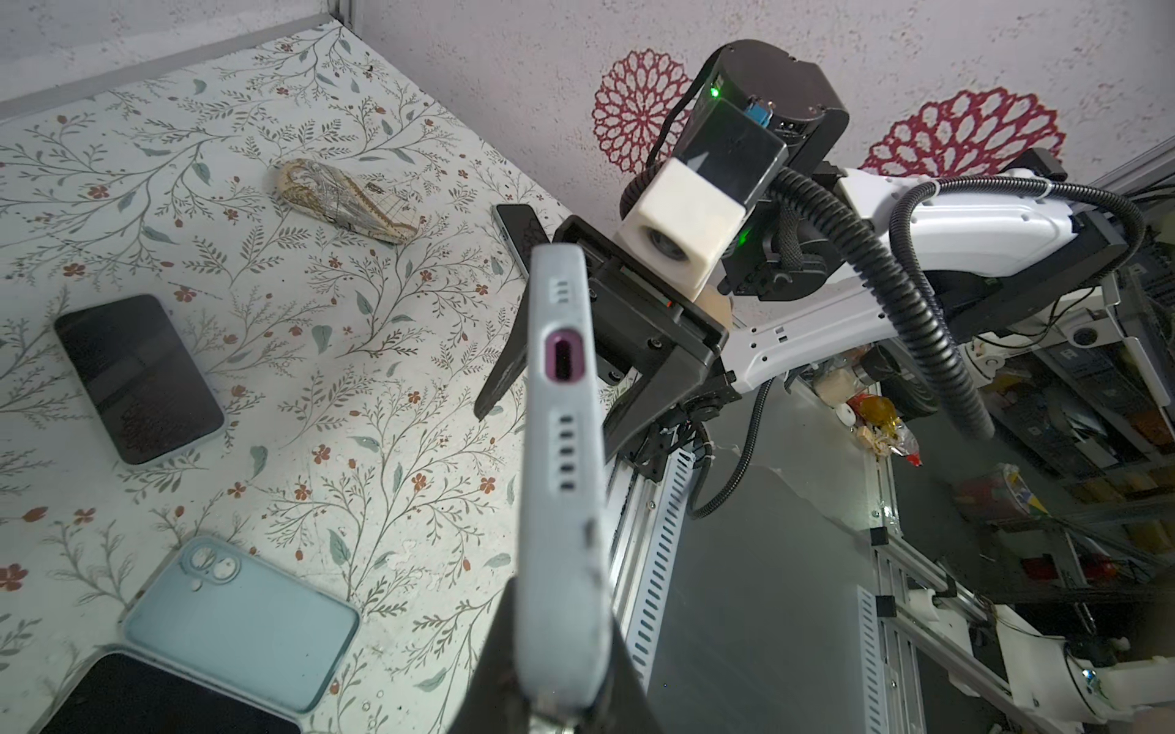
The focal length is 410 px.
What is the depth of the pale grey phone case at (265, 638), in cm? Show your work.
Actual span ≈ 14.7 cm
Endpoints: (154, 580), (332, 673)
Span in the image = √((332 − 154)² + (673 − 580)²) = 201 px
Depth = focal length × actual span / span in the image = 410 × 14.7 / 201 = 30.0 cm
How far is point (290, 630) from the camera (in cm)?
32.8
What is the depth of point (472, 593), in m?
0.395
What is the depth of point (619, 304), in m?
0.201
